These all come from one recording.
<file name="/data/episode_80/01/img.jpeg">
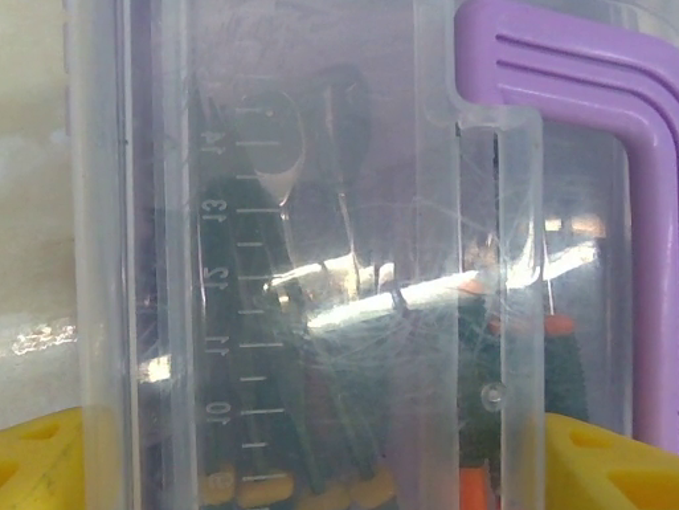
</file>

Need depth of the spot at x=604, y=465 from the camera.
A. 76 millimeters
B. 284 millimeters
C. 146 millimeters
A
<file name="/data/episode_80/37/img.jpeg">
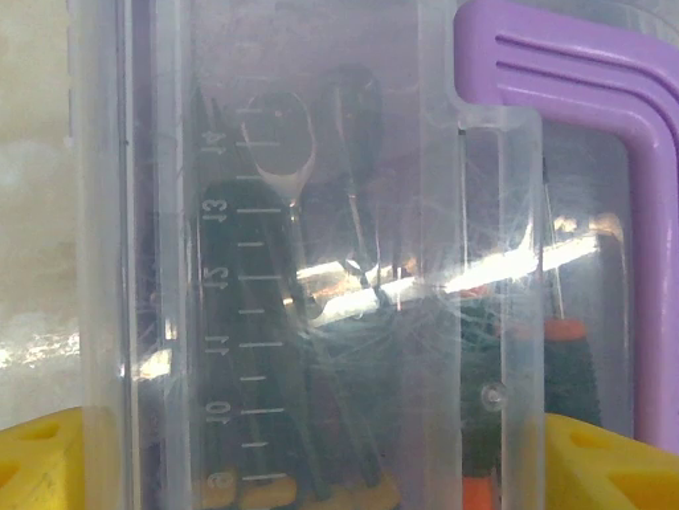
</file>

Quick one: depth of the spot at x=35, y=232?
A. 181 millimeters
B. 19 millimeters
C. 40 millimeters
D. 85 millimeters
A
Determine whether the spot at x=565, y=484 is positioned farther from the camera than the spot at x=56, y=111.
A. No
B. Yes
A
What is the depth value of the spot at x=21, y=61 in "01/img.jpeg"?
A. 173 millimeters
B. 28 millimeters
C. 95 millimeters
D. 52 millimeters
A
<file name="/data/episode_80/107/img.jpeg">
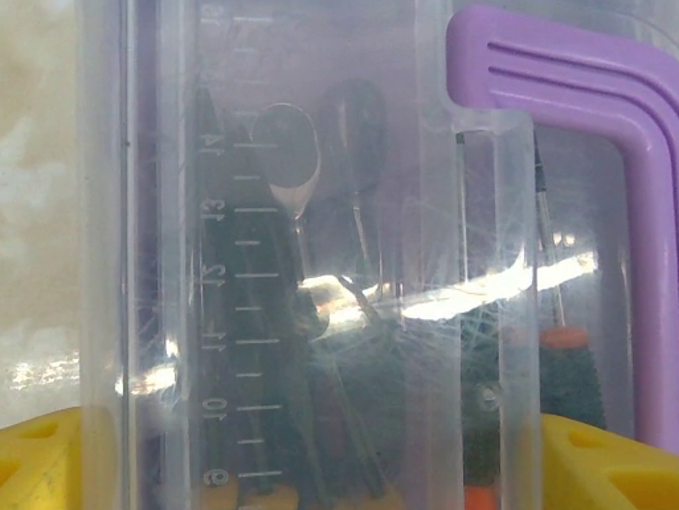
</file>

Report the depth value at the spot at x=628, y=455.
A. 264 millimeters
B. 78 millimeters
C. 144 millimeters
B
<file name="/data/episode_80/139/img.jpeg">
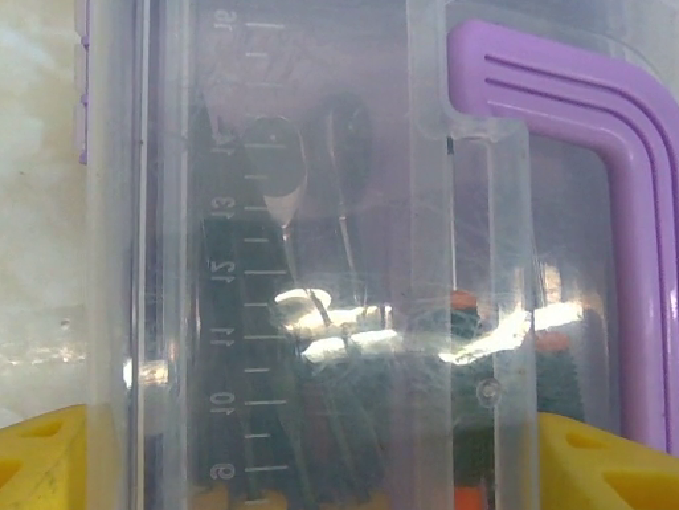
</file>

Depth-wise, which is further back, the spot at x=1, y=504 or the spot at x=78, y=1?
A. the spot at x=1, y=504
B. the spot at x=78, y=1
B
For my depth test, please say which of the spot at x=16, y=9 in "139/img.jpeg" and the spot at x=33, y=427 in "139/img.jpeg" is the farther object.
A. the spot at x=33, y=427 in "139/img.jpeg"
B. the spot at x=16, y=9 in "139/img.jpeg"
B
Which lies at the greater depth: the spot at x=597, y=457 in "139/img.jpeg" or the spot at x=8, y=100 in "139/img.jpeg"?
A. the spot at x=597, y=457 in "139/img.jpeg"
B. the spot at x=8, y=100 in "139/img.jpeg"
B
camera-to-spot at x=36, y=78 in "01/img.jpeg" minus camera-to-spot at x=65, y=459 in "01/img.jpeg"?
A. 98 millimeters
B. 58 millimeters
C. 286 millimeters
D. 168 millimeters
A
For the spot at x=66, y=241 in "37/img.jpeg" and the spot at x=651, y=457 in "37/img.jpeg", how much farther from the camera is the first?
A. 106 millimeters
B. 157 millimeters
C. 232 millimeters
A
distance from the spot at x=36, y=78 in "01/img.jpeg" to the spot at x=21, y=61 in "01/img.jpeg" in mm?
7 millimeters
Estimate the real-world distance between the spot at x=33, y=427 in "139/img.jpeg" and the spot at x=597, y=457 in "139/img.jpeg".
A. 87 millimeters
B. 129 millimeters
A
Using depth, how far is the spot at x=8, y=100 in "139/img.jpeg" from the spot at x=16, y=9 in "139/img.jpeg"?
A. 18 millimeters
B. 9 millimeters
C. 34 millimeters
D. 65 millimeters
C
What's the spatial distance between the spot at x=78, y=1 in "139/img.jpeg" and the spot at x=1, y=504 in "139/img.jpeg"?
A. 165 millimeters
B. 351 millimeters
A
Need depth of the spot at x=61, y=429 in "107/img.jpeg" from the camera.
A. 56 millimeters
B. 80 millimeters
B
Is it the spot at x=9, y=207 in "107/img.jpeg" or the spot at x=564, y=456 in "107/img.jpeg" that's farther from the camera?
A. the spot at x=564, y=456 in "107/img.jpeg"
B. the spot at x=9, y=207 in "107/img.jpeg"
B
